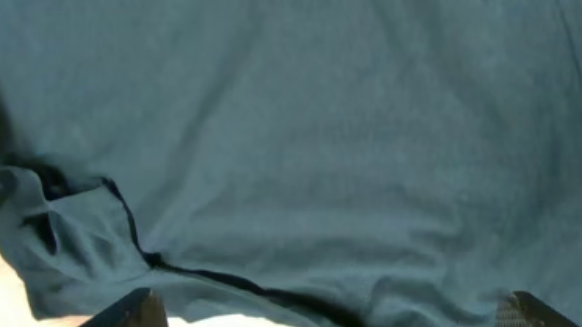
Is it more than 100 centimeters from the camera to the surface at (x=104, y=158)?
No
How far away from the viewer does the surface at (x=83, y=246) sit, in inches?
About 18.6 inches
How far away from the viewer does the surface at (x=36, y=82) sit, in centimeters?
About 43.7 centimeters
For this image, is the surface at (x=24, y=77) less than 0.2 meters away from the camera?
No
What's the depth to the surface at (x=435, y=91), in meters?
About 0.252 meters
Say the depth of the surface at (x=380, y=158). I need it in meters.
About 0.288 meters
